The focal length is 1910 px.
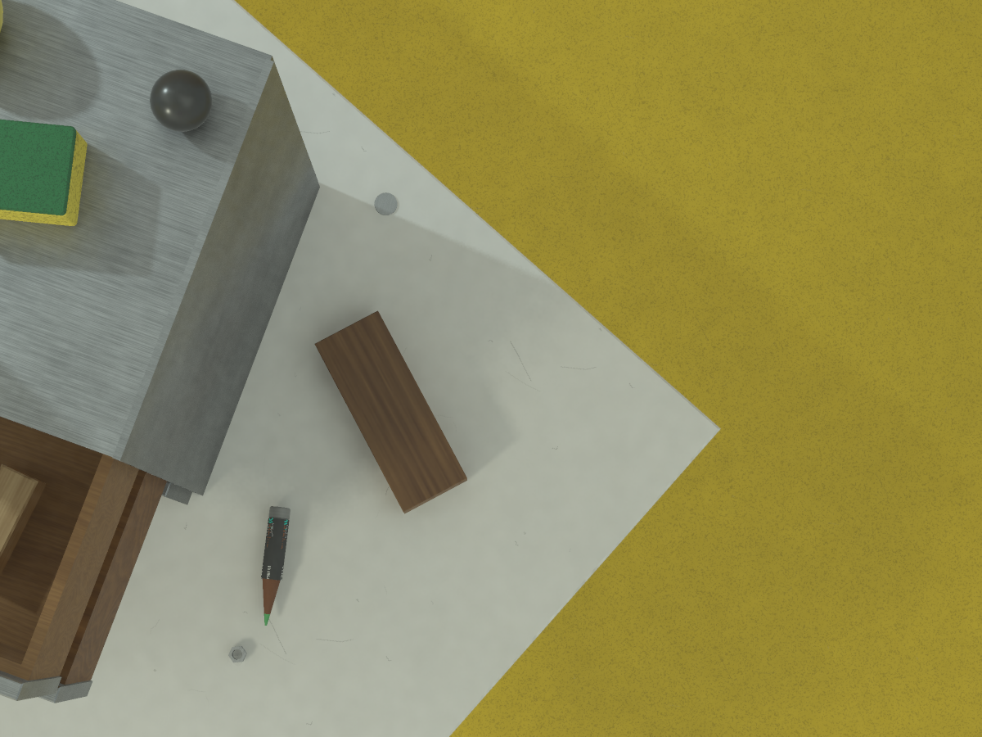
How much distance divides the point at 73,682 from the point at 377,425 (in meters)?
0.334

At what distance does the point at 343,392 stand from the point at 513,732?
992 mm

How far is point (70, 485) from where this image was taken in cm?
133.8

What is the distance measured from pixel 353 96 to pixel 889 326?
77.2 cm

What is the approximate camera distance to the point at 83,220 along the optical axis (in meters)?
1.240

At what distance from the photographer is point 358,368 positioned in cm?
157.3

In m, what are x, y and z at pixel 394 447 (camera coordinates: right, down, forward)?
(-0.080, 0.065, 1.565)

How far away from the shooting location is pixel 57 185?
3.945ft

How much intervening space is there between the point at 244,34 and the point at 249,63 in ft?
1.311

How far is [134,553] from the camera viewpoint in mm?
1437

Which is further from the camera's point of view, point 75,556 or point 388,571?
point 388,571

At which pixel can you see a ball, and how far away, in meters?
(181, 100), 1.211 meters

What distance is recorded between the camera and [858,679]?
2.456 m

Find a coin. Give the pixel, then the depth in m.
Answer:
(385, 204), 1.621 m

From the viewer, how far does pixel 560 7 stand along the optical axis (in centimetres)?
256.5

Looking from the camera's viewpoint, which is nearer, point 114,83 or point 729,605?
point 114,83

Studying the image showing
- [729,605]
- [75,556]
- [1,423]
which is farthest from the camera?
[729,605]

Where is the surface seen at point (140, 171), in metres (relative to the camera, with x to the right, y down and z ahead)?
(-0.229, -0.128, 1.245)

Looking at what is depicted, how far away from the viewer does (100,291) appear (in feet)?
4.050
